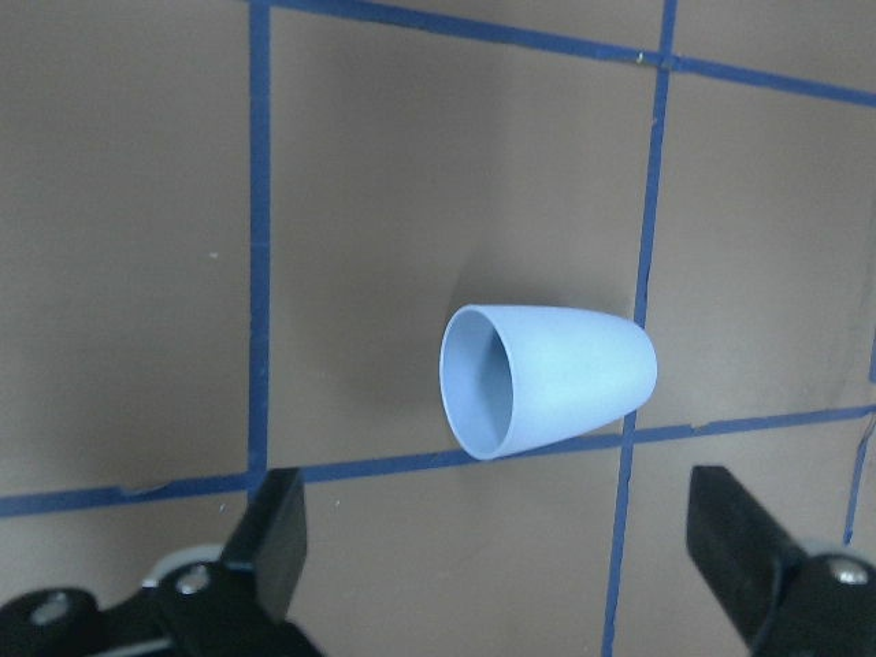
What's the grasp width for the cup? 68 millimetres
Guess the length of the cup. 116 millimetres
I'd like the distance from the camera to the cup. 286 millimetres
